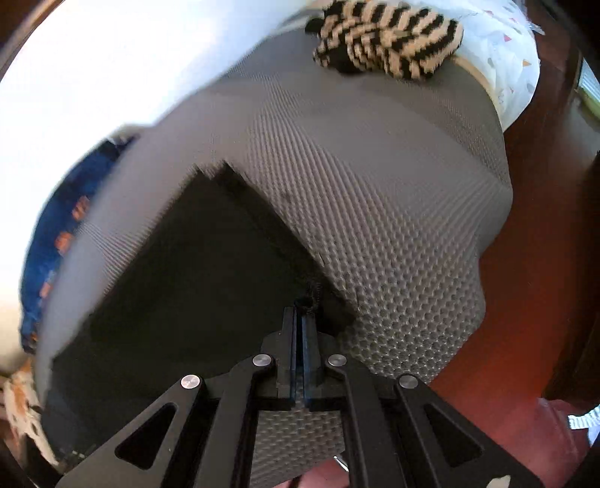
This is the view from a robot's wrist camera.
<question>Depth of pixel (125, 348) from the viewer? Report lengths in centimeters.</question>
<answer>15.1</answer>
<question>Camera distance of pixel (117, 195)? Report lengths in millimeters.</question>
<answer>315</answer>
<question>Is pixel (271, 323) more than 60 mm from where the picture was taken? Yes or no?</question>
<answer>yes</answer>
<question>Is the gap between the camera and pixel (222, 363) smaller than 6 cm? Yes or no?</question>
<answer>no</answer>
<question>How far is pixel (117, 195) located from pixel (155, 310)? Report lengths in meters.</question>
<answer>0.306</answer>
